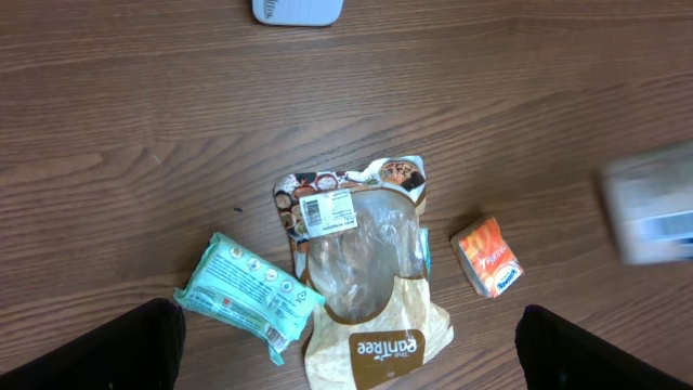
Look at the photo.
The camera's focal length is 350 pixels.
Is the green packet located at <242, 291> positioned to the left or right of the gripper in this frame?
left

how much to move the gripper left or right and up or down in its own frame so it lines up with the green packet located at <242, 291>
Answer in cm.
left by 9.7 centimetres and down by 14.9 centimetres

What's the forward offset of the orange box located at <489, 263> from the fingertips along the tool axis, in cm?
23.7 centimetres

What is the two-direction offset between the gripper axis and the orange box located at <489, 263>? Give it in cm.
right by 15.3 centimetres and down by 16.0 centimetres

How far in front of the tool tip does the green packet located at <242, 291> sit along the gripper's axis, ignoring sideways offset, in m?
0.179 metres

